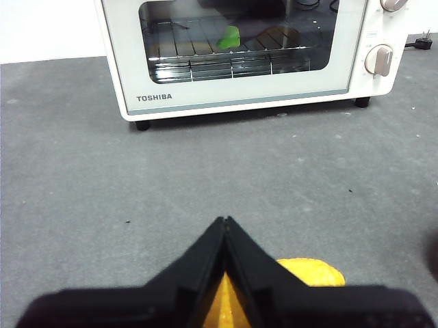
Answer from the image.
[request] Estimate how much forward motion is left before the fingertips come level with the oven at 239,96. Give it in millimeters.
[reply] About 300 mm
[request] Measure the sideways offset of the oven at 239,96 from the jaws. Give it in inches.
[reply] Right by 0.7 in
